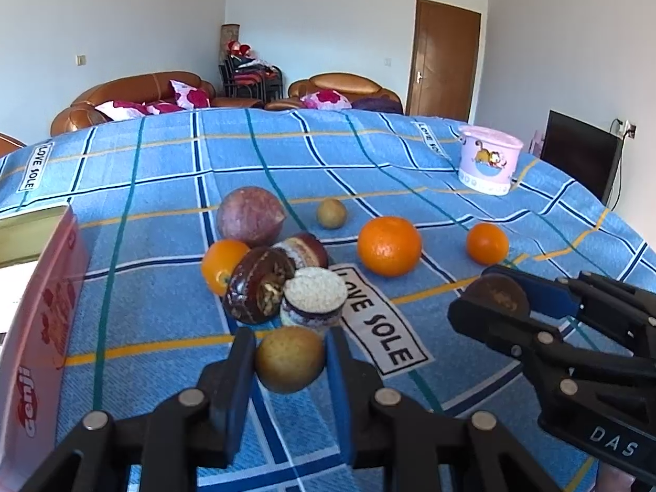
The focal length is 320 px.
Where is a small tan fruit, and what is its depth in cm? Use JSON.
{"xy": [291, 355], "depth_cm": 10.5}
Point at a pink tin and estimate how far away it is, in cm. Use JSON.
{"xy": [489, 151], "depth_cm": 36.2}
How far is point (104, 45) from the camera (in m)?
2.04
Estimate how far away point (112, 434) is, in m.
0.06
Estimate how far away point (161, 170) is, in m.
0.34
